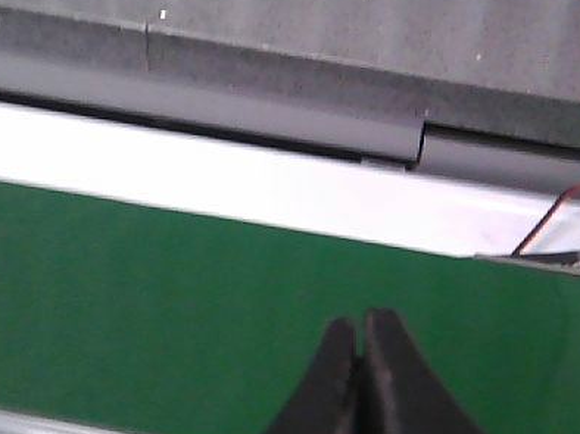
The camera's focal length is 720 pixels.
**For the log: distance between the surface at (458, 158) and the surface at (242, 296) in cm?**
Around 26.2cm, point to point.

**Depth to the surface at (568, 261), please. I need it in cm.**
Approximately 40.7cm.

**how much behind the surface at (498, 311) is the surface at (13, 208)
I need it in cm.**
6.1cm farther.

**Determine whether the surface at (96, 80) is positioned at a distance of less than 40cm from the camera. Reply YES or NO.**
NO

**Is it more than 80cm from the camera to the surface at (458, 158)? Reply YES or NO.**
NO

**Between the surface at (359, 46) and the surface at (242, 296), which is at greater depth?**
The surface at (359, 46) is further away.

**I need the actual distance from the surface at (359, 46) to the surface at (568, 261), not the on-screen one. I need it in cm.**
They're about 24.6cm apart.

